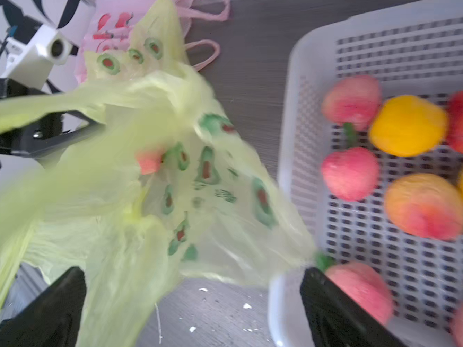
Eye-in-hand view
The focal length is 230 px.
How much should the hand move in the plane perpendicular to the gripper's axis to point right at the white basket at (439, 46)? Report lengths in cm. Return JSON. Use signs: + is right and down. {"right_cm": 25.8, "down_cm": -6.5}
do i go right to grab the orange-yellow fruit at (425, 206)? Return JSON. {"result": true}
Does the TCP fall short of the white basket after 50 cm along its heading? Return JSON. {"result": false}
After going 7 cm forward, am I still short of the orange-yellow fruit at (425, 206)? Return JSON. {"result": true}
